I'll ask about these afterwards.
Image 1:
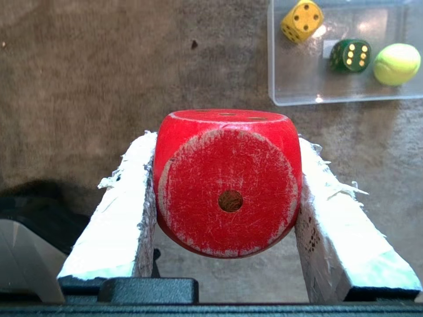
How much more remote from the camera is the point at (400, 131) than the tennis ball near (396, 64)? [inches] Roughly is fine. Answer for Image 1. 3 inches more distance.
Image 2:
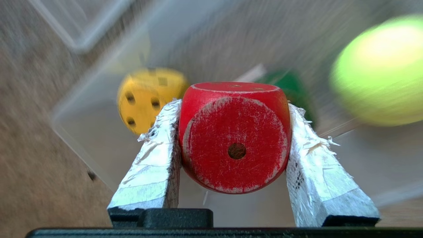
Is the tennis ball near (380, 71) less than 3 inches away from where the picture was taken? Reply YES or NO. NO
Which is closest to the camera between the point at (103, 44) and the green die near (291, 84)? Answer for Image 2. The green die near (291, 84) is nearer.
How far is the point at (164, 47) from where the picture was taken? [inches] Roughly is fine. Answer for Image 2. Estimated at 9 inches.
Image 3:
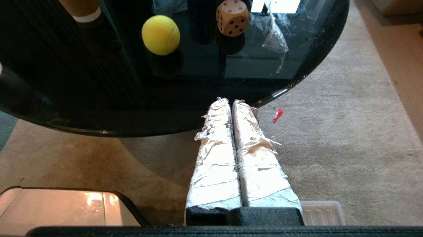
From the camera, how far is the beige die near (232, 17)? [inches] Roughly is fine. About 15 inches from the camera.
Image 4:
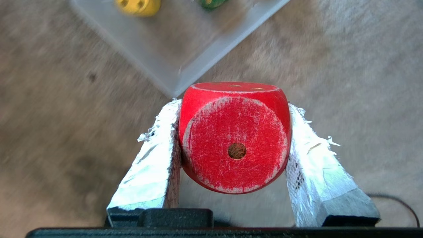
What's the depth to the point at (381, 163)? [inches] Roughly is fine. 20 inches from the camera.
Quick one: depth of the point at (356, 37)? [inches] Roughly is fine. Roughly 14 inches from the viewpoint.
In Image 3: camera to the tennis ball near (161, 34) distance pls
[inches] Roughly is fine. Depth: 14 inches.
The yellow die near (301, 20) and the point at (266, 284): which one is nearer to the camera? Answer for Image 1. The yellow die near (301, 20), by the look of it.
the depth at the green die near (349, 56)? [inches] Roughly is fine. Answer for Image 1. Looks like 19 inches.
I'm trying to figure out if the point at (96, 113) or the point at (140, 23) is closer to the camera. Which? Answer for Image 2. The point at (140, 23).
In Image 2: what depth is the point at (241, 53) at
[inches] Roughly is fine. About 8 inches.
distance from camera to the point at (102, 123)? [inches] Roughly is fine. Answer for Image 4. It's roughly 18 inches from the lens.
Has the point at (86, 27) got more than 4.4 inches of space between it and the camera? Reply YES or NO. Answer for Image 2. YES
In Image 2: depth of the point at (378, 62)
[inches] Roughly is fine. It's about 5 inches away.
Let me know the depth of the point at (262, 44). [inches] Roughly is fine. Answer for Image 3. That's 16 inches.
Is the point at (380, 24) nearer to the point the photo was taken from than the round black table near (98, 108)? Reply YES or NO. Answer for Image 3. NO
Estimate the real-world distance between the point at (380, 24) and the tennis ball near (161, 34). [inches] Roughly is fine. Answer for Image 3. Estimated: 50 inches.
